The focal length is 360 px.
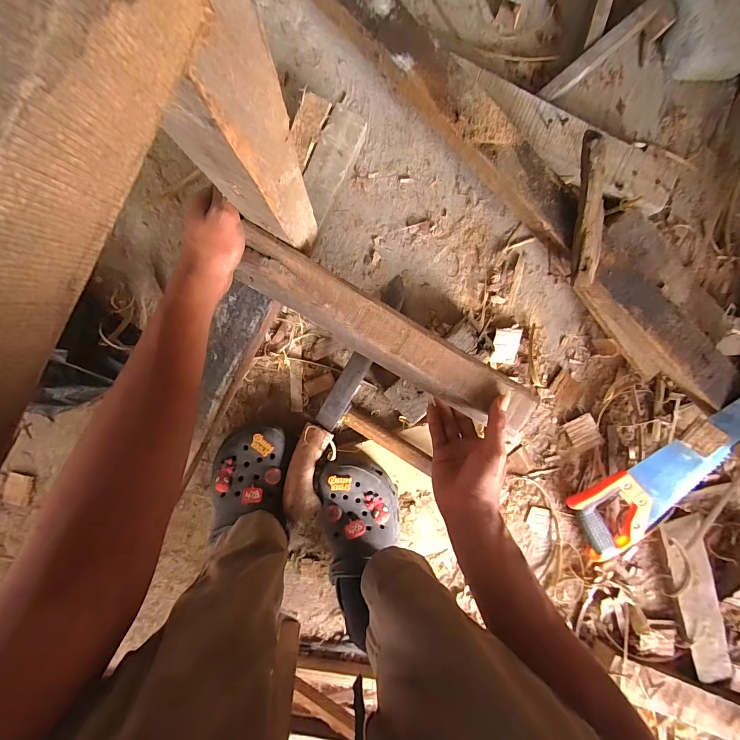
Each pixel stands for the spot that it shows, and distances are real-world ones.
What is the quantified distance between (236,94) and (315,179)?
311 mm

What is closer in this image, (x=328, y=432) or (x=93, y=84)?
(x=93, y=84)

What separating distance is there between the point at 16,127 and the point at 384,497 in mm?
488

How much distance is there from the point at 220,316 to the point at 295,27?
40.0cm

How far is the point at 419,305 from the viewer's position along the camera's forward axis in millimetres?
532

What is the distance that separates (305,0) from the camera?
0.471 metres

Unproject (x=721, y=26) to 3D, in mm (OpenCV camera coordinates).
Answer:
(461, -450, 475)

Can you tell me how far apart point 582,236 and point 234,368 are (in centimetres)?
45.2

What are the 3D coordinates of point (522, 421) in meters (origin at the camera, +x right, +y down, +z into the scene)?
(0.166, 0.057, 0.395)

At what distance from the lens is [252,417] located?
53.0cm

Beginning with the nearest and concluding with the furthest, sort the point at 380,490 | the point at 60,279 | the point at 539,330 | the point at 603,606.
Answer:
1. the point at 60,279
2. the point at 380,490
3. the point at 539,330
4. the point at 603,606

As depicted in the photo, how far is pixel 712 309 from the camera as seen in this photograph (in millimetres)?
526

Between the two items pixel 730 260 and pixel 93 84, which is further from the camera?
pixel 730 260

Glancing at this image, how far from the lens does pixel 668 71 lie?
533mm

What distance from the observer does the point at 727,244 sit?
561mm

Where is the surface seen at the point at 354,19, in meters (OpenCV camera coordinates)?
(-0.018, -0.406, 0.419)

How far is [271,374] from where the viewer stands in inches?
20.49

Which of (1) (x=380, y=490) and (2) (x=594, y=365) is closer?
(1) (x=380, y=490)

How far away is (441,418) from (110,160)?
382 mm

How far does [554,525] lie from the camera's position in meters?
0.597

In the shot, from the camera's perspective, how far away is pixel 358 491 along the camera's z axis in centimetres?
48.8

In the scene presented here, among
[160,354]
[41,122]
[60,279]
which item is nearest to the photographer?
[41,122]

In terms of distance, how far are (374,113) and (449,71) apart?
0.379ft
